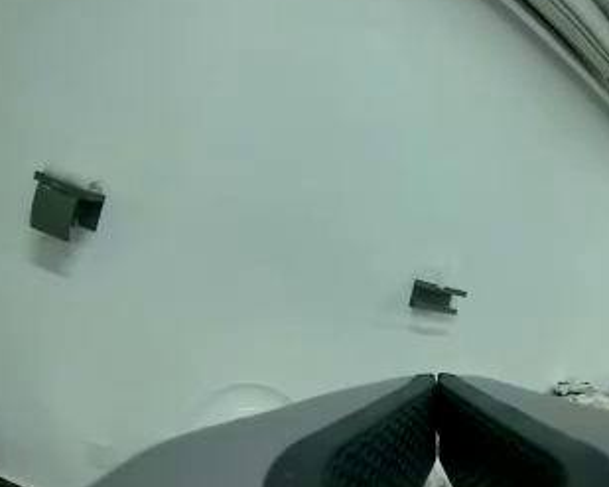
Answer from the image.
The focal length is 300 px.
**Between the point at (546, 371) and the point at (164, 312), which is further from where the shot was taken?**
point at (546, 371)

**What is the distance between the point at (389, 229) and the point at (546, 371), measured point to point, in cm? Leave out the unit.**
113.4

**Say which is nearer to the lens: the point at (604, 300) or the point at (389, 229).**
point at (389, 229)

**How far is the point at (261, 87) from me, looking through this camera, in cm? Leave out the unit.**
85.7

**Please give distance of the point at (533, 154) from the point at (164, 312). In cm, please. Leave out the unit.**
150.5

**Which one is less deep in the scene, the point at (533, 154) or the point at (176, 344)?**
point at (176, 344)

